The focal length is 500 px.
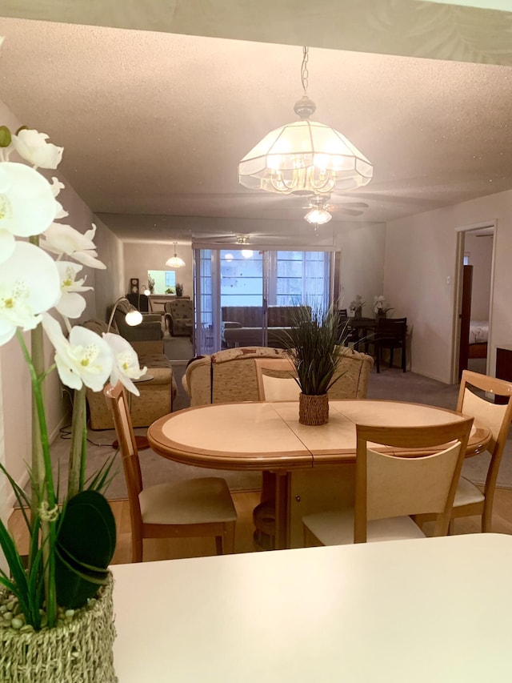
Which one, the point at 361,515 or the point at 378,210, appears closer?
the point at 361,515

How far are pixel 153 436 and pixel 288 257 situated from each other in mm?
7491

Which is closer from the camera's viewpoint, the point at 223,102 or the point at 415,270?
the point at 223,102

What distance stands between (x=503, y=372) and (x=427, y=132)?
2.53m

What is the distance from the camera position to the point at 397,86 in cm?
269

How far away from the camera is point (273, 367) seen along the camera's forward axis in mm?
2850

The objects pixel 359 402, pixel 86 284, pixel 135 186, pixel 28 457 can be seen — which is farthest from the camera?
pixel 86 284

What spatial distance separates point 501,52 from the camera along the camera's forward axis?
3.71ft

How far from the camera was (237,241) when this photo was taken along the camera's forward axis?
825cm

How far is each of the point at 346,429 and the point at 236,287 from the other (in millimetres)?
6763

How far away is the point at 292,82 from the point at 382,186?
287cm

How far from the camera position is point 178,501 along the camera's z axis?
6.87 feet

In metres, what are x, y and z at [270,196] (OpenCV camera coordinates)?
(0.18, -1.71, 5.91)

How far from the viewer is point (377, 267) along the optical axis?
8.49 metres

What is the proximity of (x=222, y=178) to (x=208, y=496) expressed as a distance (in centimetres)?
369

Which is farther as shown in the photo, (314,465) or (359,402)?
(359,402)

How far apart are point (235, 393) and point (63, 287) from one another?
3.24 meters

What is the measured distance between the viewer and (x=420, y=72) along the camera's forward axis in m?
2.52

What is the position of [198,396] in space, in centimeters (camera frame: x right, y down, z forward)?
(-44, 42, 377)

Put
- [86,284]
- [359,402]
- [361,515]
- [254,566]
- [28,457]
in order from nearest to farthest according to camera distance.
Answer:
[254,566], [361,515], [359,402], [28,457], [86,284]

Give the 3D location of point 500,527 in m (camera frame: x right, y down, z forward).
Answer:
(1.33, 1.01, 2.72)

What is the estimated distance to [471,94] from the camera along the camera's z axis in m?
2.80

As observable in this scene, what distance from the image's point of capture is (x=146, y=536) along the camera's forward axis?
1.98 m
